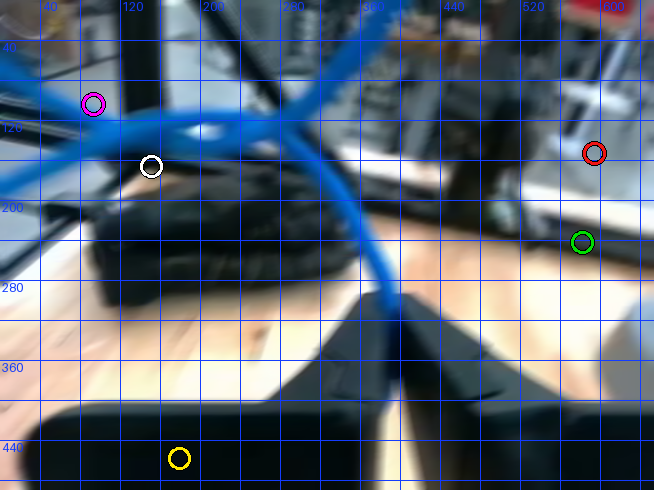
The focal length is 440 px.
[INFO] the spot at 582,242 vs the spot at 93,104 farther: The spot at 93,104
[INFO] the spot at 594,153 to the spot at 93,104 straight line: 3.68 m
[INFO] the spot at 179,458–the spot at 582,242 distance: 0.53 m
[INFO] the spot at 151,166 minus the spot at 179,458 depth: 0.45 m
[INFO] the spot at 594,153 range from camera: 3.51 m
